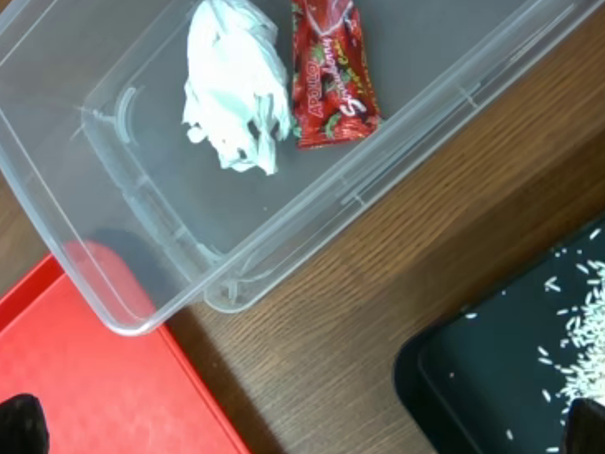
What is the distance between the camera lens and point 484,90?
0.999ft

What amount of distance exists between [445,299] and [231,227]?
0.462 feet

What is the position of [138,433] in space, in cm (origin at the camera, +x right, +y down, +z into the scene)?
(-11.3, 14.2, 37.0)

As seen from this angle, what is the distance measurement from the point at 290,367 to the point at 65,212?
0.533ft

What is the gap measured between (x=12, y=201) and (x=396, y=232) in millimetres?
292

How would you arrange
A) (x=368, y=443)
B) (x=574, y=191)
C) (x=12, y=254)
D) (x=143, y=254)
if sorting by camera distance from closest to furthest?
1. (x=574, y=191)
2. (x=368, y=443)
3. (x=143, y=254)
4. (x=12, y=254)

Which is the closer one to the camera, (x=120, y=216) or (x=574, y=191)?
(x=574, y=191)

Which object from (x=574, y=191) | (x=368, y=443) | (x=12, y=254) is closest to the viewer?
(x=574, y=191)

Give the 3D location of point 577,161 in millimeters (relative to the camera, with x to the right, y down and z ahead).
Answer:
(150, -36, 291)

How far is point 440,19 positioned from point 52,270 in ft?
1.015

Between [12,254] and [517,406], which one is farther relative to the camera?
[12,254]

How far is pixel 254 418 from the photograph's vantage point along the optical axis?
348 millimetres

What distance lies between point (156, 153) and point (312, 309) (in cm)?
15.0

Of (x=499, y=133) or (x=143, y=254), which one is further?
(x=143, y=254)

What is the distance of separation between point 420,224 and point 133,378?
0.221m

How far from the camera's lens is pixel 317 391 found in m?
0.335

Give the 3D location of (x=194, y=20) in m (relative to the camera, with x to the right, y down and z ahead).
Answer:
(-0.064, -0.122, 0.317)

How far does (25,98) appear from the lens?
31.1cm

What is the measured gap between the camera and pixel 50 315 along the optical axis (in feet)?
1.285

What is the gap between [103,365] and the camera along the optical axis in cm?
37.9

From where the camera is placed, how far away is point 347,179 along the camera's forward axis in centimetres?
23.9

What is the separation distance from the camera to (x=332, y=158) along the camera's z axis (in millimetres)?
330

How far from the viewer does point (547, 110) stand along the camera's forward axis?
0.296 meters
